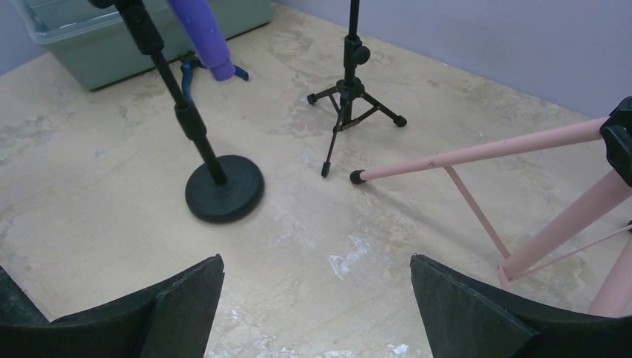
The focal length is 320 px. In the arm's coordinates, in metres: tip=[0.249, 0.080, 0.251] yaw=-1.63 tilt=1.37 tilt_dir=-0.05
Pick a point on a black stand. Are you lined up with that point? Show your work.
Black stand: pixel (349, 87)
Where the gripper would land, going straight down: (326, 353)
Offset right in the image ≈ 0.040 m
Offset up in the image ≈ 0.310 m
Image right, in the arm's axes = (cos(yaw), sin(yaw)) = (cos(-1.63), sin(-1.63)) = (-0.059, -0.998)
Image up, in the arm's axes = (-sin(yaw), cos(yaw)) = (0.998, -0.059)
Move = offset right · image right + offset up · image up = 0.040 · (-0.059, -0.998) + 0.310 · (0.998, -0.059) = (0.307, -0.058) m
Goal = tip + move = (0.249, 0.080) + (0.307, -0.058) = (0.556, 0.022) m
Distance to move = √(0.307² + (-0.058)²) = 0.312 m
Lined up (within 0.02 m)? 0.312 ≥ 0.02, so no
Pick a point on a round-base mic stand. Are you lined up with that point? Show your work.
Round-base mic stand: pixel (224, 186)
Where the gripper would land, going straight down: (326, 353)
Offset right in the image ≈ -0.136 m
Offset up in the image ≈ 0.205 m
Image right, in the arm's axes = (cos(yaw), sin(yaw)) = (cos(-1.63), sin(-1.63)) = (-0.059, -0.998)
Image up, in the arm's axes = (-sin(yaw), cos(yaw)) = (0.998, -0.059)
Move = offset right · image right + offset up · image up = -0.136 · (-0.059, -0.998) + 0.205 · (0.998, -0.059) = (0.213, 0.124) m
Goal = tip + move = (0.249, 0.080) + (0.213, 0.124) = (0.462, 0.204) m
Distance to move = √(0.213² + 0.124²) = 0.246 m
Lined up (within 0.02 m)? 0.246 ≥ 0.02, so no
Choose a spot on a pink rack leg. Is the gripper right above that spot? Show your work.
Pink rack leg: pixel (609, 193)
Where the gripper would land, going straight down: (326, 353)
Offset right in the image ≈ 0.193 m
Offset up in the image ≈ 0.061 m
Image right, in the arm's axes = (cos(yaw), sin(yaw)) = (cos(-1.63), sin(-1.63)) = (-0.059, -0.998)
Image up, in the arm's axes = (-sin(yaw), cos(yaw)) = (0.998, -0.059)
Move = offset right · image right + offset up · image up = 0.193 · (-0.059, -0.998) + 0.061 · (0.998, -0.059) = (0.049, -0.196) m
Goal = tip + move = (0.249, 0.080) + (0.049, -0.196) = (0.298, -0.116) m
Distance to move = √(0.049² + (-0.196)²) = 0.202 m
Lined up (within 0.02 m)? 0.202 ≥ 0.02, so no
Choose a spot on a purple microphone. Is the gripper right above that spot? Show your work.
Purple microphone: pixel (205, 36)
Where the gripper would land, going straight down: (326, 353)
Offset right in the image ≈ -0.103 m
Offset up in the image ≈ 0.226 m
Image right, in the arm's axes = (cos(yaw), sin(yaw)) = (cos(-1.63), sin(-1.63)) = (-0.059, -0.998)
Image up, in the arm's axes = (-sin(yaw), cos(yaw)) = (0.998, -0.059)
Move = offset right · image right + offset up · image up = -0.103 · (-0.059, -0.998) + 0.226 · (0.998, -0.059) = (0.232, 0.089) m
Goal = tip + move = (0.249, 0.080) + (0.232, 0.089) = (0.481, 0.169) m
Distance to move = √(0.232² + 0.089²) = 0.248 m
Lined up (within 0.02 m)? 0.248 ≥ 0.02, so no
